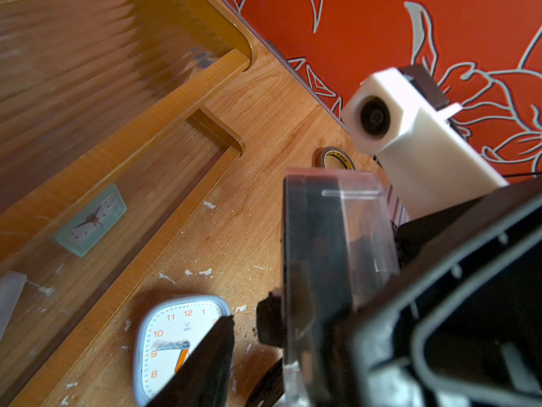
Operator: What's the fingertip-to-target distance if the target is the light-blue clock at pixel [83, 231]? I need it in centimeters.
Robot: Approx. 21.8 centimeters.
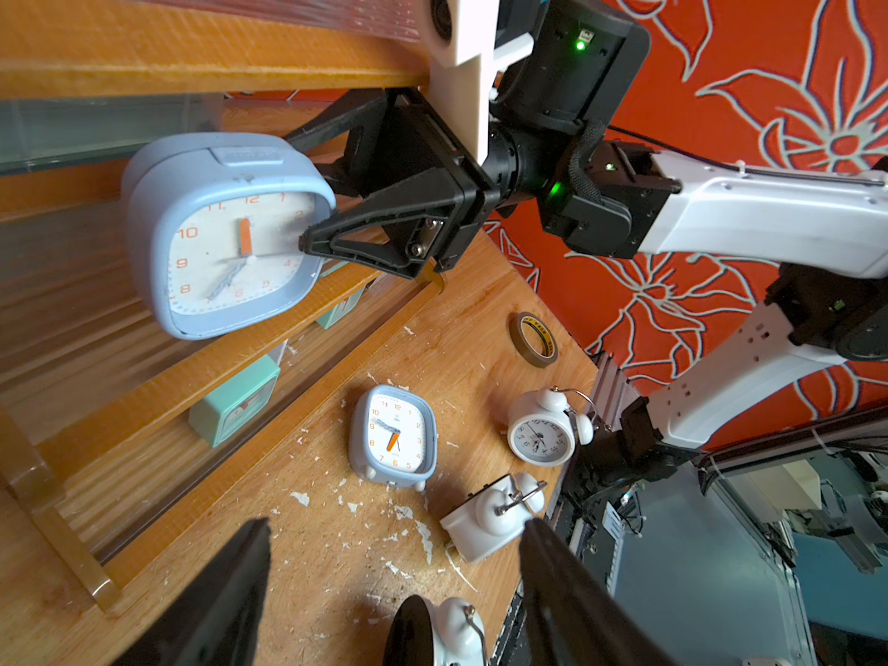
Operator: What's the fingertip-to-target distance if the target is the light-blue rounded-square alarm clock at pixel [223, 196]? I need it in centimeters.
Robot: Approx. 12.2 centimeters.
